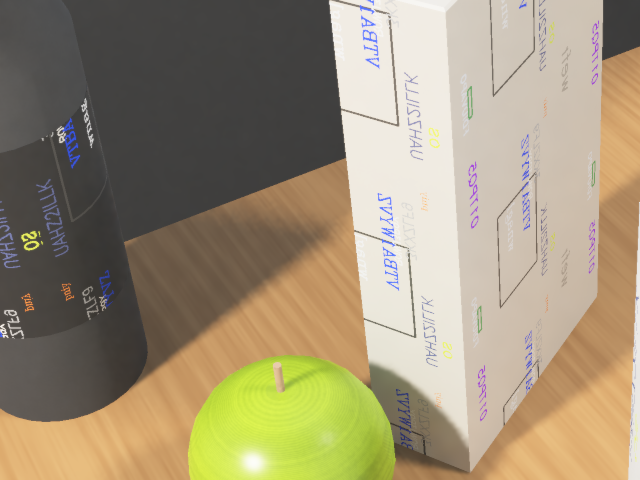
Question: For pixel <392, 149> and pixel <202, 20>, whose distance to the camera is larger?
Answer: Looking at pixel <392, 149> and pixel <202, 20>, the one further back is pixel <202, 20>.

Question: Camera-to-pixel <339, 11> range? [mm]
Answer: In this image, the depth of pixel <339, 11> is roughly 416 mm.

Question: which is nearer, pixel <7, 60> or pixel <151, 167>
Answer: Between pixel <7, 60> and pixel <151, 167>, the one that comes first in depth is pixel <7, 60>.

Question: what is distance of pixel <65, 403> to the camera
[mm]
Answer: Pixel <65, 403> lies at roughly 539 mm from the camera.

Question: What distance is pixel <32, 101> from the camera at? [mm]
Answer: From where the picture was taken, pixel <32, 101> is about 466 mm away.

